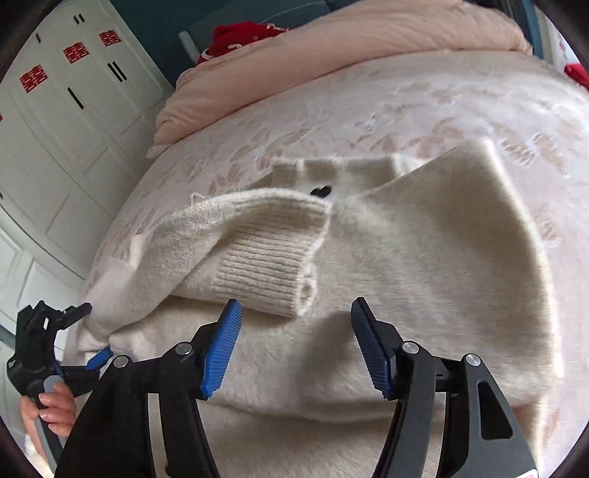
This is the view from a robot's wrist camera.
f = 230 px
Which is farther out, the spot at pixel <479, 168> or the spot at pixel <130, 86>? -> spot at pixel <130, 86>
how far behind the spot at pixel <400, 322>, depth-wise, is the bed at <404, 103> (centimeters)? Digits only. -> 14.9
Find the real distance, not the image one, between the spot at pixel <334, 428> and the spot at pixel <234, 350>. I need it in centimeters. Digits only. -> 8.3
Work out whether the spot at pixel <334, 428> or the spot at pixel <234, 350> is the more distant one. -> spot at pixel <234, 350>
How far are the bed at <404, 103> and the spot at pixel <479, 168> from each other (centimeters)? Digits only. -> 22.3
How far are the spot at pixel <412, 73> and the spot at pixel <130, 86> from each other (centimeters)? Digits only. -> 175.6
Please tell me the depth of the spot at pixel <376, 437> as seen from the camera. I need it in centimeters. Digits only. -> 7.9
From the camera, how far is the spot at pixel <412, 73> (centimeters)? Digits only. -> 32.8
